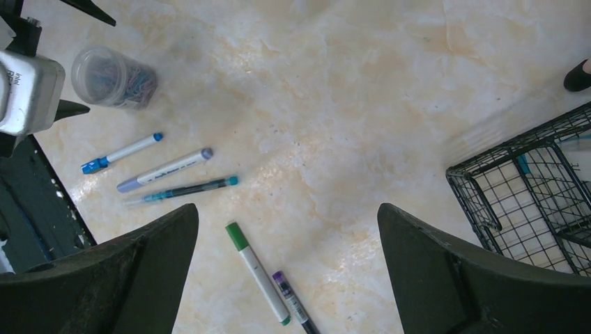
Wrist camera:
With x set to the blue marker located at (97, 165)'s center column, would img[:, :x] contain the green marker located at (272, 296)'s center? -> No.
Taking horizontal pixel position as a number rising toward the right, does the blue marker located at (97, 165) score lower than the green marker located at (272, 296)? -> Yes.
